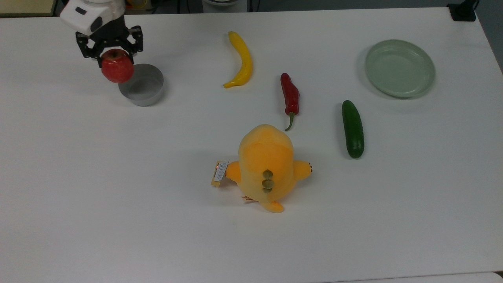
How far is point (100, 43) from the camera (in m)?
0.784
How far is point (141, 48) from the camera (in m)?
0.843
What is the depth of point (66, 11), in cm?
66.1
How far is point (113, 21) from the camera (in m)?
0.721
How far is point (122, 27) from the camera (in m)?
0.751
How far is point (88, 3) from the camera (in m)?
0.663
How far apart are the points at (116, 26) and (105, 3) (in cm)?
7.3
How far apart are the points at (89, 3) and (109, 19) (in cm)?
4.6
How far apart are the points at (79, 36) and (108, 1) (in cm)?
14.7
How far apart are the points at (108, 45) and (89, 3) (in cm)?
14.7
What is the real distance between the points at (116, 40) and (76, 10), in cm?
12.7
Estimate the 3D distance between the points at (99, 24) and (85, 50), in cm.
13.5
